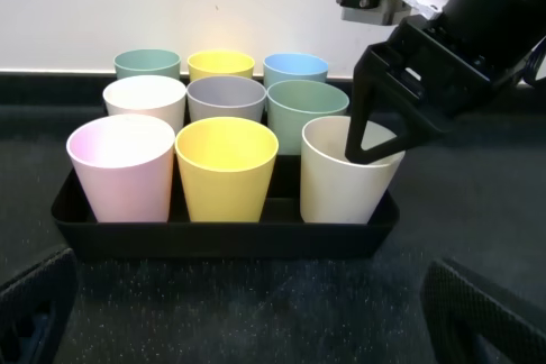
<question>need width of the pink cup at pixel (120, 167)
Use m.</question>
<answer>0.064 metres</answer>
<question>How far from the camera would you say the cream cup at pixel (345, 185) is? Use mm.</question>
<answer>253 millimetres</answer>
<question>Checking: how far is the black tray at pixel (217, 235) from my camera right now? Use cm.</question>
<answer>26.1 centimetres</answer>
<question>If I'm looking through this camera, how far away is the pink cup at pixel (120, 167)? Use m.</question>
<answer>0.229 metres</answer>
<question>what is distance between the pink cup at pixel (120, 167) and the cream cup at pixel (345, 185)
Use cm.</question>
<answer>15.1 centimetres</answer>
